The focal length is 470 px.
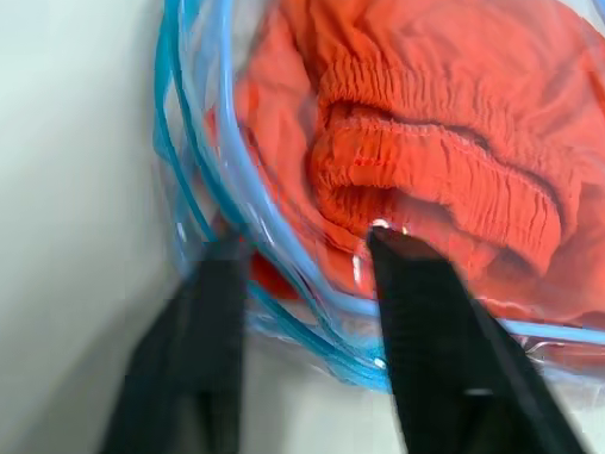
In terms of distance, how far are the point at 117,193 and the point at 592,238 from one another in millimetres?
149

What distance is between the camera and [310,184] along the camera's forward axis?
0.13m

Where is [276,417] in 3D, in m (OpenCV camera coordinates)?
(-0.007, 0.051, 0.127)

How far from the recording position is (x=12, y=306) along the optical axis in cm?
11.8

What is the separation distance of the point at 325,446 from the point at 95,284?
3.01 inches

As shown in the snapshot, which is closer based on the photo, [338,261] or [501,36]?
[338,261]

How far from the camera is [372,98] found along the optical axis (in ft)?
0.46

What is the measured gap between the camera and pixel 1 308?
0.12 meters

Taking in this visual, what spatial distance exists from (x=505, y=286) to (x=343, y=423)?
61 millimetres

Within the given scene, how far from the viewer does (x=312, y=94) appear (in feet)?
0.48

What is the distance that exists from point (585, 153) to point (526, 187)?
3.6cm

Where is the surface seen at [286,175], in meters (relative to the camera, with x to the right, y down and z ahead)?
(-0.005, -0.014, 0.131)

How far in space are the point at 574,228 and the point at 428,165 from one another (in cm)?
5.5

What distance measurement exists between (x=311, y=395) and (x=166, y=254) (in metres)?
0.06

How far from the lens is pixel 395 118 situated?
0.14 m

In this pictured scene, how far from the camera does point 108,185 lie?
146 mm

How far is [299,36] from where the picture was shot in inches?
6.08

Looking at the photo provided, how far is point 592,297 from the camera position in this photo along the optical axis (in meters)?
0.14

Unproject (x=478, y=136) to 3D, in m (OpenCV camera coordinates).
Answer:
(0.054, -0.028, 0.147)
